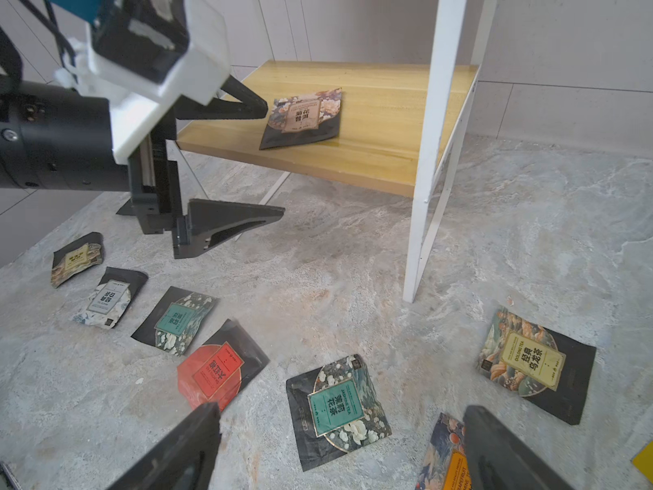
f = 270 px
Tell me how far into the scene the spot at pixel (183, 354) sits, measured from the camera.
0.347 meters

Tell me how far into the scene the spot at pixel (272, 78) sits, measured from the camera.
0.388 meters

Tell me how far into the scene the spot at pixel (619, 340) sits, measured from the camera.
0.256 meters

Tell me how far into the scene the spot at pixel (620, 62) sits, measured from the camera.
0.364 meters

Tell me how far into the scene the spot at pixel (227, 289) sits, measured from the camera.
0.397 meters

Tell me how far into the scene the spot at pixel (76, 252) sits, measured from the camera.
0.508 meters

